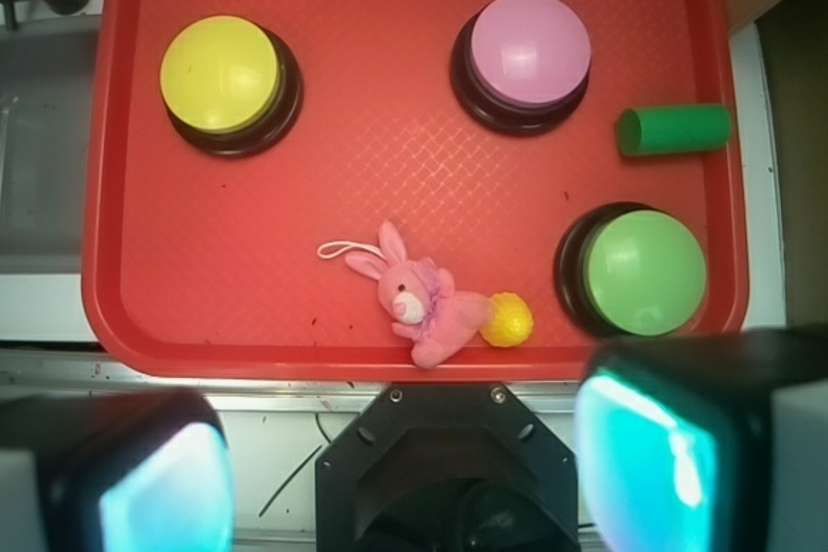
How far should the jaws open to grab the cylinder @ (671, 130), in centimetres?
Roughly 2.9 centimetres.
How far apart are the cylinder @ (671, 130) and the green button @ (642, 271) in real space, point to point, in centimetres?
Approximately 9.0 centimetres.
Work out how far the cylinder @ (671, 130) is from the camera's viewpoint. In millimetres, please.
I'd estimate 276 millimetres.
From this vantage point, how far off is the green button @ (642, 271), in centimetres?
Roughly 26.1 centimetres from the viewpoint.
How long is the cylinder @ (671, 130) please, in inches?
I make the cylinder @ (671, 130) about 2.8 inches.
